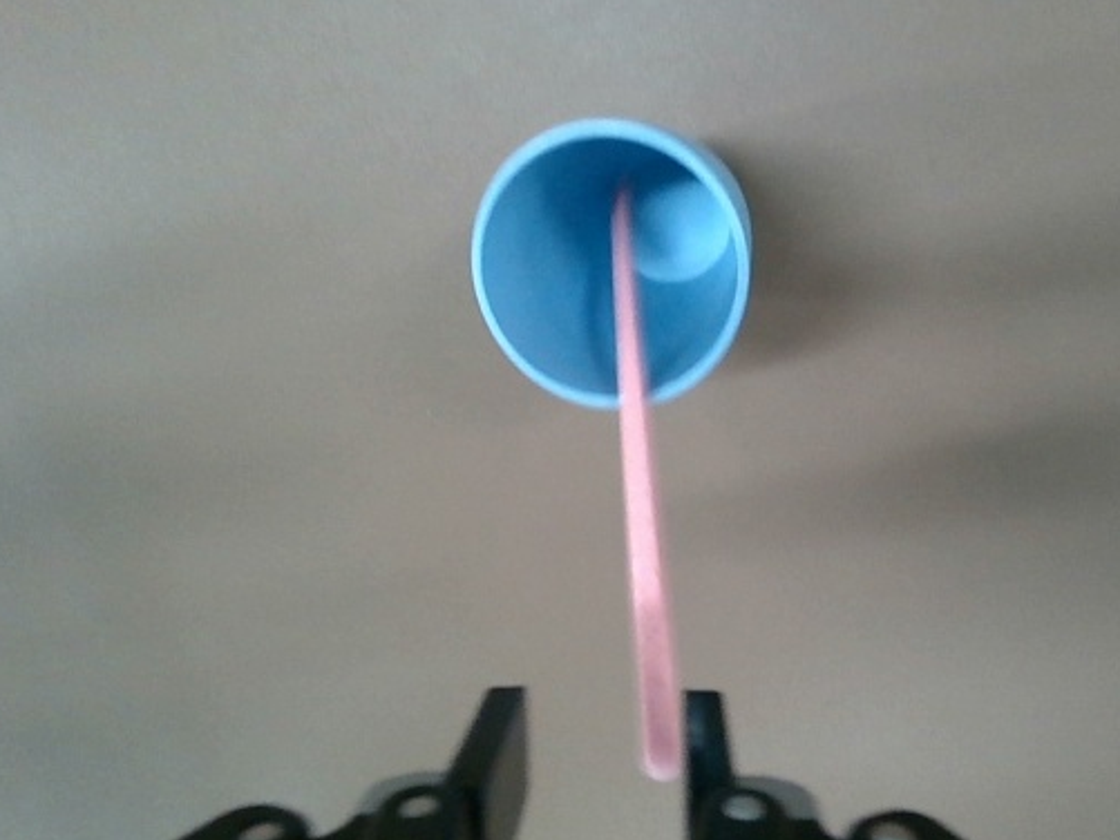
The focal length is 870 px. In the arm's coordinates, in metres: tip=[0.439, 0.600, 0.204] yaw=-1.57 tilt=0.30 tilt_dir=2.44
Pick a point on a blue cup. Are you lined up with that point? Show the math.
Blue cup: pixel (542, 222)
Spot straight below the gripper: (638, 661)
Error right in the image ≈ -0.055 m
Error up in the image ≈ 0.081 m
Image right, in the arm's axes = (cos(yaw), sin(yaw)) = (cos(-1.57), sin(-1.57)) = (0.001, -1.000)
Image up, in the arm's axes = (-sin(yaw), cos(yaw)) = (1.000, 0.001)
Move = error right × image right + error up × image up = -0.055 × (0.001, -1.000) + 0.081 × (1.000, 0.001) = (0.081, 0.055) m
New position = tip + move = (0.439, 0.600) + (0.081, 0.055) = (0.520, 0.655) m
Length of the move = √(0.081² + 0.055²) = 0.098 m
Lined up (within 0.02 m)? 0.098 ≥ 0.02, so no
